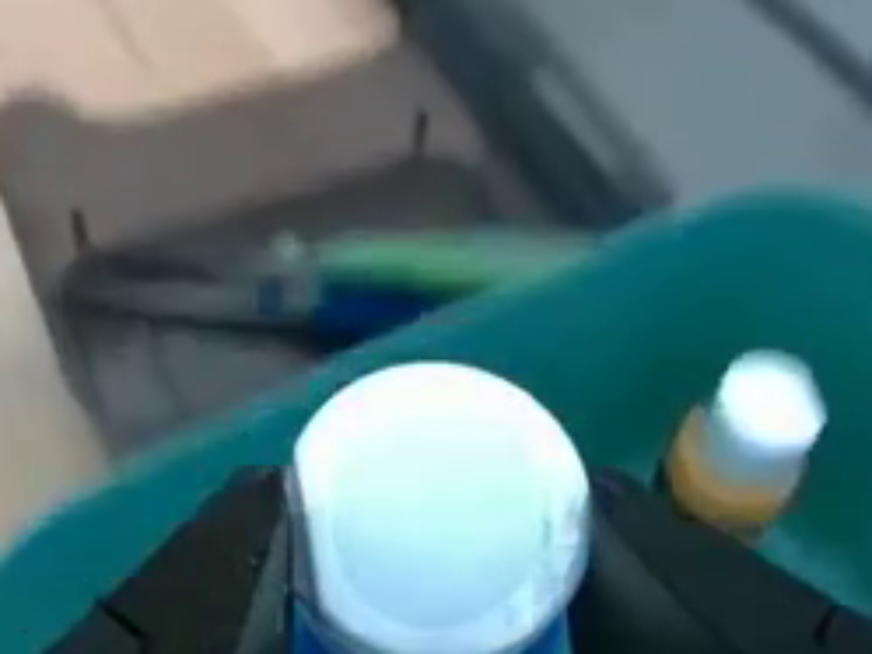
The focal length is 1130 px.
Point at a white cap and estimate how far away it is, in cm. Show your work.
Pixel: (436, 463)
Edge pixels: (299, 526), (586, 526)
Apparent size = 586 − 299 = 287 px
Real size ≈ 2.3 cm
Depth = focal length × real size ÷ apparent size = 1130 × 2.3 ÷ 287 = 9.1 cm
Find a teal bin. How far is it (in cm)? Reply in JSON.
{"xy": [793, 274], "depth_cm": 31.7}
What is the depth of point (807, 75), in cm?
175.5
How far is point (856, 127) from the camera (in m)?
1.690
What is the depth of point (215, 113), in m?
0.399
